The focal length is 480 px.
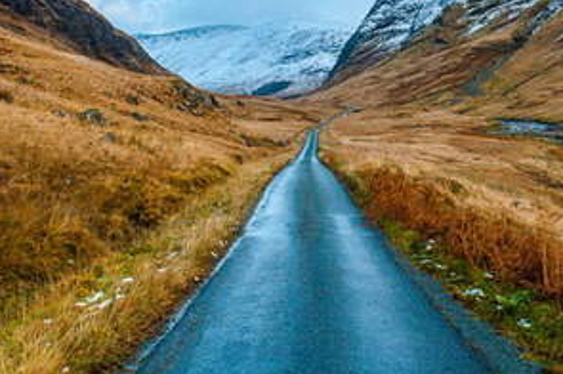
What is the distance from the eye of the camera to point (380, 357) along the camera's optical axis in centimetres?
646

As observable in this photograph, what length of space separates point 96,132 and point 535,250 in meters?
19.7

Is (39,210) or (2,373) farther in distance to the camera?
(39,210)

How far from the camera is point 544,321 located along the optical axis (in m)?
7.39

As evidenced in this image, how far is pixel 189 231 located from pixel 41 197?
12.0 ft

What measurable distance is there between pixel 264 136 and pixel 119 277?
59.2m

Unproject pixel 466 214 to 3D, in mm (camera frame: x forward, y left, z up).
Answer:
(13401, -5152, -680)

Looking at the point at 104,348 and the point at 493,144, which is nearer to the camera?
the point at 104,348

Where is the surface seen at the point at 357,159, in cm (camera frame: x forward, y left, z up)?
(3450, -556, 219)

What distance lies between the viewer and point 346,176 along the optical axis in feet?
92.6

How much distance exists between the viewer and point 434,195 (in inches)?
644

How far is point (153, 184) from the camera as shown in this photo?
1742 cm

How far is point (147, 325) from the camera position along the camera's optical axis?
24.1 ft

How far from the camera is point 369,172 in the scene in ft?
82.4

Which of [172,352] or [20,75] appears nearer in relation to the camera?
[172,352]

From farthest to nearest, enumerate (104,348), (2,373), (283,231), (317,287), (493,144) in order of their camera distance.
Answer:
(493,144) → (283,231) → (317,287) → (104,348) → (2,373)

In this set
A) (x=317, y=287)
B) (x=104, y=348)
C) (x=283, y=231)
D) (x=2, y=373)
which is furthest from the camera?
(x=283, y=231)

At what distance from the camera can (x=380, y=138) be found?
73753 millimetres

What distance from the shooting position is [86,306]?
7498 mm

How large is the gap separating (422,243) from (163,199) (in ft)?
27.8

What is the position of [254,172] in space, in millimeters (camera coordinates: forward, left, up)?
(30285, 1603, 1094)

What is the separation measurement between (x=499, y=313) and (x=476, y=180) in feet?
89.3

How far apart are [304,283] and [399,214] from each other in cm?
699
